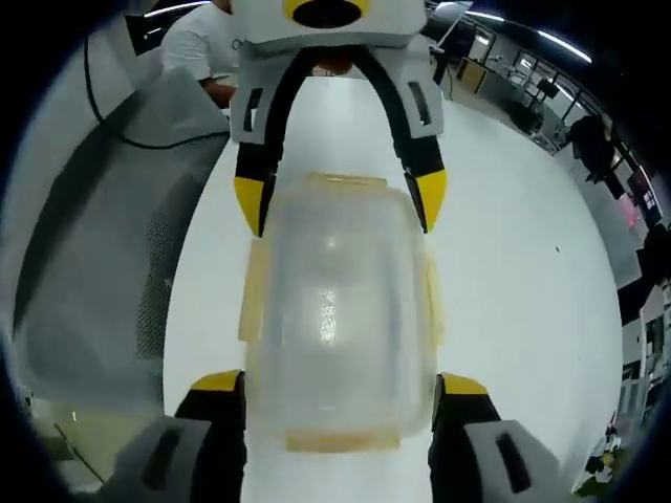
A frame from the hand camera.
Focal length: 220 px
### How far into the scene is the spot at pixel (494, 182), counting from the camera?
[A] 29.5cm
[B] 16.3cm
[A] 29.5cm

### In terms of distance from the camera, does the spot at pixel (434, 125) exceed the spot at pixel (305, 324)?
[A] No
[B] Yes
[A] No

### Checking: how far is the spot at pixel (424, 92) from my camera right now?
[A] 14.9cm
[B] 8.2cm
[B] 8.2cm

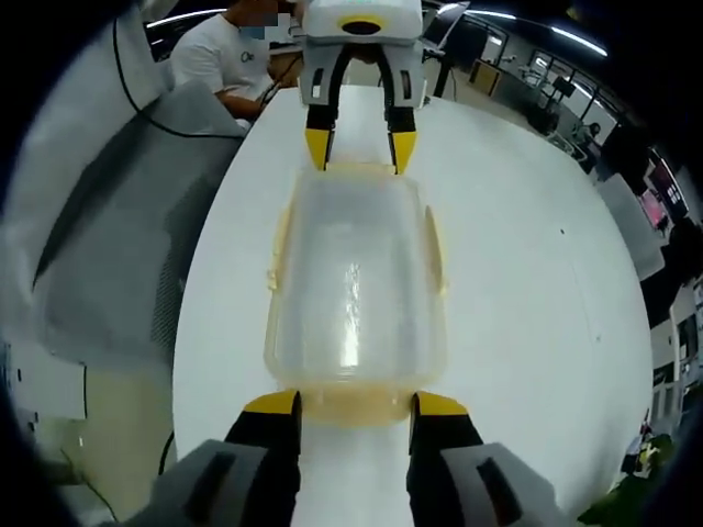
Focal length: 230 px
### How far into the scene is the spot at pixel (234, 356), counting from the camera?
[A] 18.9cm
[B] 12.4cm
[A] 18.9cm

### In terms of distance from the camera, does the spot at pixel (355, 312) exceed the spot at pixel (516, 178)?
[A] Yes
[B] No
[B] No

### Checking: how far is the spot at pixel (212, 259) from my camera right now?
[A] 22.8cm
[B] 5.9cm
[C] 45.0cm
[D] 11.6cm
[A] 22.8cm

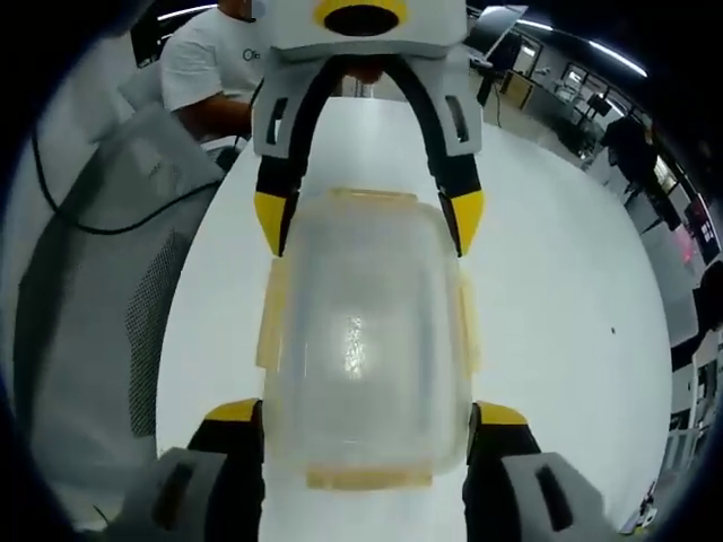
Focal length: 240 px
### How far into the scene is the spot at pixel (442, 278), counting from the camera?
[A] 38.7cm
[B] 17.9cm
[B] 17.9cm

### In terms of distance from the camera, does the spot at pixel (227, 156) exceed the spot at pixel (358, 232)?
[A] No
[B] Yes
[B] Yes

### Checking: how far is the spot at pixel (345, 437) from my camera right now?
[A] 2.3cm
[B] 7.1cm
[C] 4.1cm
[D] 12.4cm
[D] 12.4cm

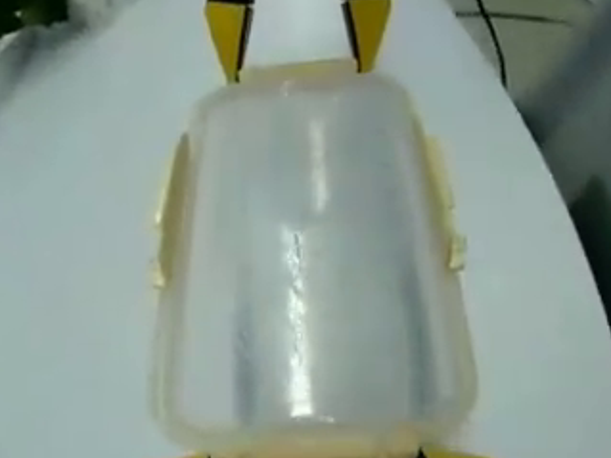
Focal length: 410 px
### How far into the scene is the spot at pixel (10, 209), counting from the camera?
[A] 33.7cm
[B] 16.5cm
[A] 33.7cm

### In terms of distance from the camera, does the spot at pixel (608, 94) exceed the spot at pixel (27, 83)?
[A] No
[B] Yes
[A] No

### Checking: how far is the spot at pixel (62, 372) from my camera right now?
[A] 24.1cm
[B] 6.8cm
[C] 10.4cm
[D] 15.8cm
[A] 24.1cm

